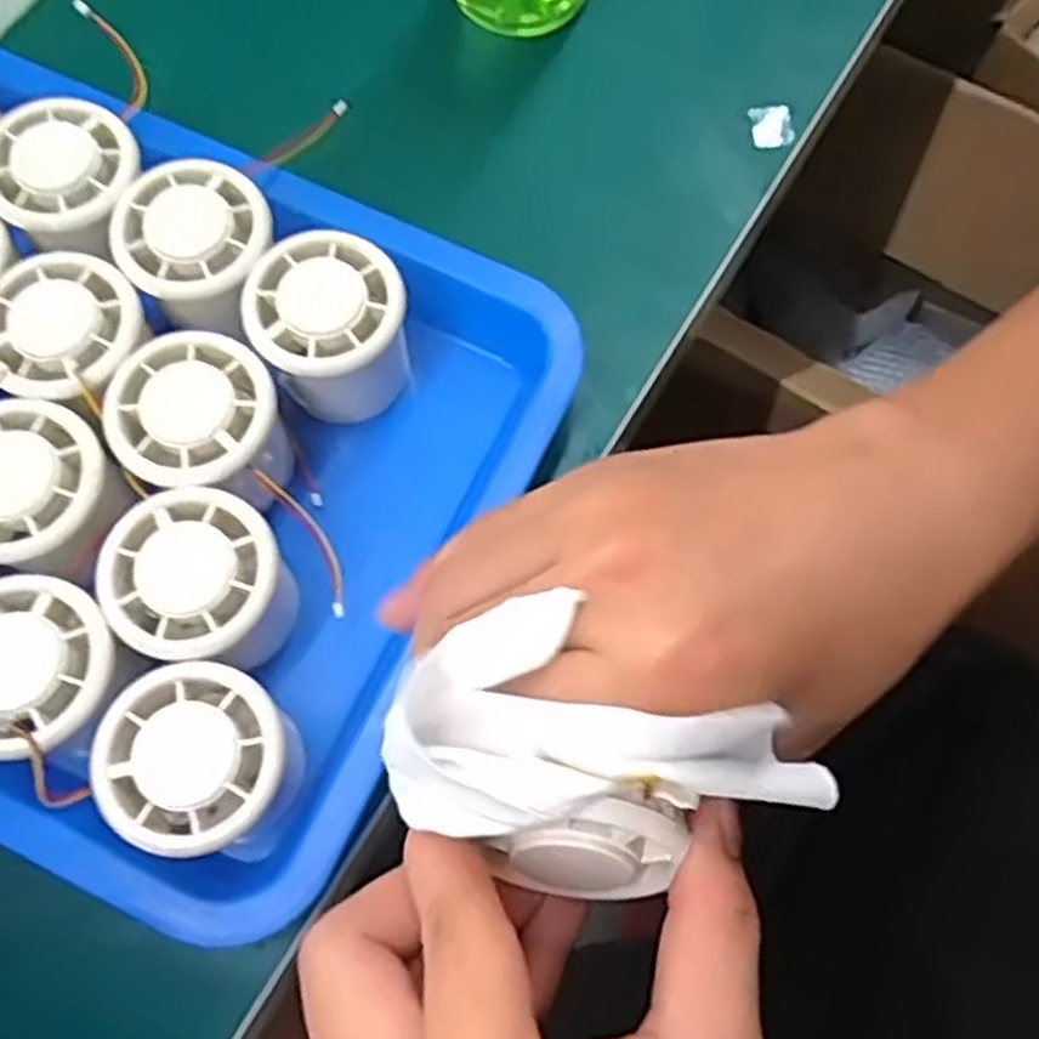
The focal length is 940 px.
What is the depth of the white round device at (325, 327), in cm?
35.9
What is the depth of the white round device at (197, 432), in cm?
34.5
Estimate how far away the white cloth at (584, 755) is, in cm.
20.3
